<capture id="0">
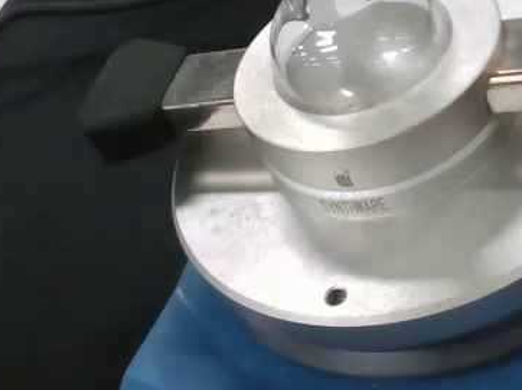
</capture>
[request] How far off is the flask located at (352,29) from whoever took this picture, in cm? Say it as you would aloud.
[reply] Twenty-four centimetres
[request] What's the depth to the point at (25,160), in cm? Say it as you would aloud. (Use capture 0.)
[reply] Forty-nine centimetres
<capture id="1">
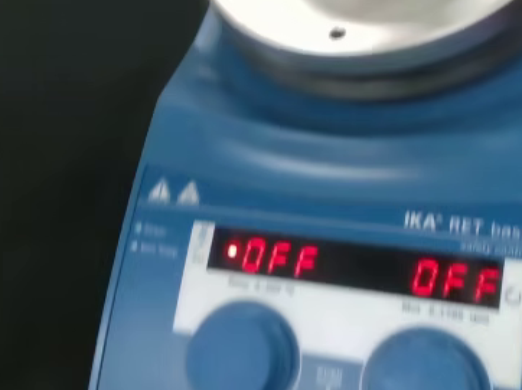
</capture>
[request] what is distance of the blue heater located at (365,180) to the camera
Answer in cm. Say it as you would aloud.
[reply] Thirty-one centimetres
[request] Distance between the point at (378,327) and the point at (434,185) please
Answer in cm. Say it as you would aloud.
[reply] Five centimetres
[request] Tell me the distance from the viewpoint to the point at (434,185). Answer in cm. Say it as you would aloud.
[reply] Thirty centimetres
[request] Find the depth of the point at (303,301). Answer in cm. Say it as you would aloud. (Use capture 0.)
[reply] Twenty-four centimetres
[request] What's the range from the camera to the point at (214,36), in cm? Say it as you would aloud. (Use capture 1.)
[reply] Thirty-six centimetres
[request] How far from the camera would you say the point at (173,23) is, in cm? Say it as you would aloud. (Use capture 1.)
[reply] Forty-six centimetres
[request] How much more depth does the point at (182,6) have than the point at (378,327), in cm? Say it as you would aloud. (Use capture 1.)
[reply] Seventeen centimetres
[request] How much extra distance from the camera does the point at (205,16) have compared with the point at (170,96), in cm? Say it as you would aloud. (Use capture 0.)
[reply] Twenty-three centimetres
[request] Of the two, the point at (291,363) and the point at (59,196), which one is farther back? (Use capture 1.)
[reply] The point at (59,196)
